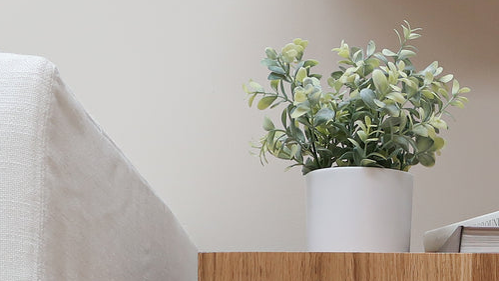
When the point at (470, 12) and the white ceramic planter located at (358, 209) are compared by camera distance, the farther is the point at (470, 12).
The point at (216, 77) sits 7 ft from the camera.
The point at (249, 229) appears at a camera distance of 7 ft.
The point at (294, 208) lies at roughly 7 ft from the camera.
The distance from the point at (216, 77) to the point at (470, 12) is 1 ft.
